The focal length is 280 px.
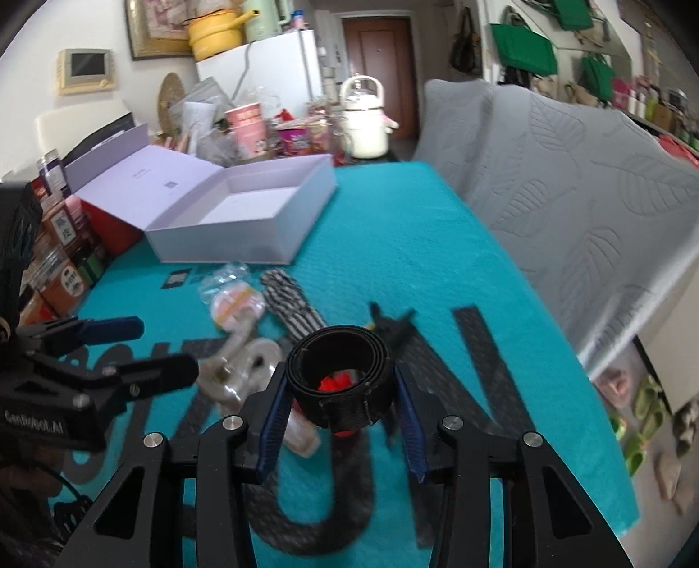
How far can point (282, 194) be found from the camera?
44.7 cm

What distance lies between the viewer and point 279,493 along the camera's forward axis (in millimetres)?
127

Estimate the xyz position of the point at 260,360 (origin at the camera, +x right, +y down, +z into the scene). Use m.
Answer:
(-0.058, 0.050, 0.171)

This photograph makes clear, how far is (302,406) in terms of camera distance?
10.1 cm

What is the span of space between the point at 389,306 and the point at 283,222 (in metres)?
0.142

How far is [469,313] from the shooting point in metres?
0.214

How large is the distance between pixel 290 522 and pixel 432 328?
173 millimetres

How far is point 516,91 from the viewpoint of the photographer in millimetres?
341

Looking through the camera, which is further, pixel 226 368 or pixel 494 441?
pixel 226 368

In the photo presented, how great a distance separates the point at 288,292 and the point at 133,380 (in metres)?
0.151

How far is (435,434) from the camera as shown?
0.069 m

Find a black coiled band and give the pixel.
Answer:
[341,380]

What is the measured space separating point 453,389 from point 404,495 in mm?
78

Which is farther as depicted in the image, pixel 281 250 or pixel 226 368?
pixel 281 250

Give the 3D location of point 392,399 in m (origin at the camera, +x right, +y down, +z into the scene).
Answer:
(0.018, 0.047, 0.106)

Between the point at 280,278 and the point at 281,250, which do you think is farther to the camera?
the point at 281,250

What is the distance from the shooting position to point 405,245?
0.297 m

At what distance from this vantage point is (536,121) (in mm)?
326
